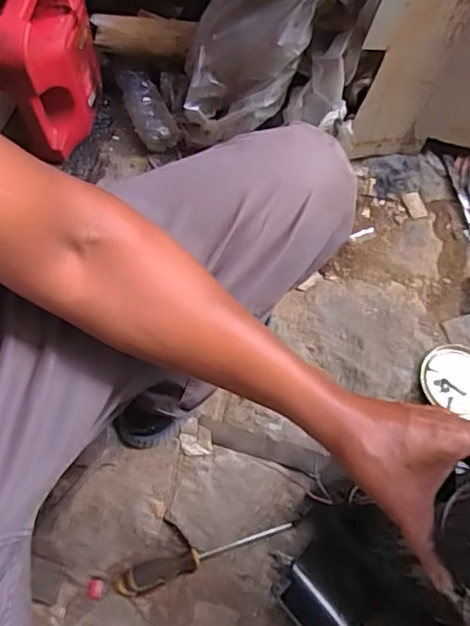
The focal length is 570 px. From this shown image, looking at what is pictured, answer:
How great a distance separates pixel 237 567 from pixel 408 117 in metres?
0.718

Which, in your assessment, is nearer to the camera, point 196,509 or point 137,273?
point 137,273

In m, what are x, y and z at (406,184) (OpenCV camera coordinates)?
(0.290, -0.226, 1.002)

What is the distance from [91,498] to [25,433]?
0.427 metres

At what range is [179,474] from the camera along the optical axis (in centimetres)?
85.2

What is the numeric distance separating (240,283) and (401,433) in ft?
0.531

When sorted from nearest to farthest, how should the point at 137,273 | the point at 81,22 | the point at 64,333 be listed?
1. the point at 137,273
2. the point at 64,333
3. the point at 81,22

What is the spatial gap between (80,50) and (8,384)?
1.883ft

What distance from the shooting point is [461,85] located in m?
0.896

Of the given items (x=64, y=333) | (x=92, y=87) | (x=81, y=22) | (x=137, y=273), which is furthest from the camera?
(x=92, y=87)

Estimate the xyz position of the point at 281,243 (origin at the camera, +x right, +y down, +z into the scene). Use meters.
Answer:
(0.036, -0.059, 0.475)

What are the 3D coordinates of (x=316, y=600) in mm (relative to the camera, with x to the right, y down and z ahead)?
(91, 337, 768)

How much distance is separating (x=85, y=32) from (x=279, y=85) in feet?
0.989

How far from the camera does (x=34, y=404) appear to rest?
0.432 m

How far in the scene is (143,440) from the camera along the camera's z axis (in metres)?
0.828

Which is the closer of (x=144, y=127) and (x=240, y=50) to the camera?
(x=240, y=50)

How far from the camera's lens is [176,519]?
0.838 metres

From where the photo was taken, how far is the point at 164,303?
401 millimetres

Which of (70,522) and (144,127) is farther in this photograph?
(144,127)

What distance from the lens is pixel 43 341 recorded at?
0.434m

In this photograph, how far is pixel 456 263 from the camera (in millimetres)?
984

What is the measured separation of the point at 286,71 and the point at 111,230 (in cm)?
54.3

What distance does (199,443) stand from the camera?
0.866m
